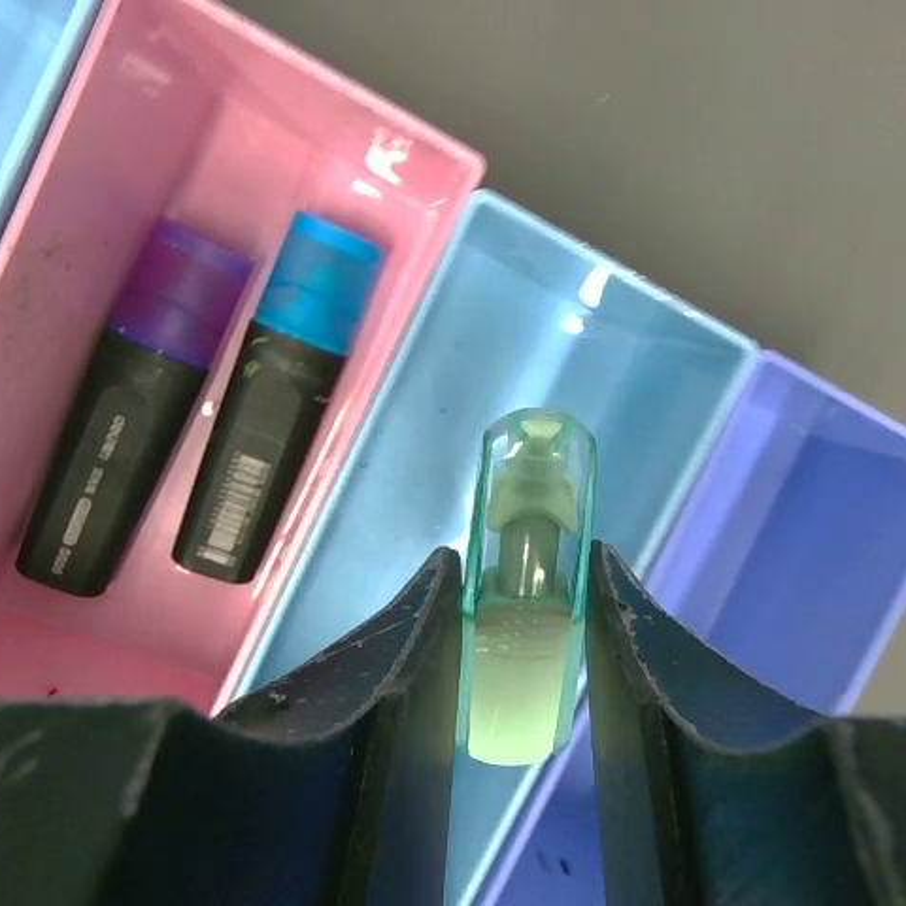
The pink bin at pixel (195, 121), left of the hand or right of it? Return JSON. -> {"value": "left"}
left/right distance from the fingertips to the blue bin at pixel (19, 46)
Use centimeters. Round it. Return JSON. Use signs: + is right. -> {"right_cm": -13}
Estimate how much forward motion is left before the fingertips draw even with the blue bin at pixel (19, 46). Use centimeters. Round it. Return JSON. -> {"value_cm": 12}
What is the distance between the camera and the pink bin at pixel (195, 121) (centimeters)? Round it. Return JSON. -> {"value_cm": 19}
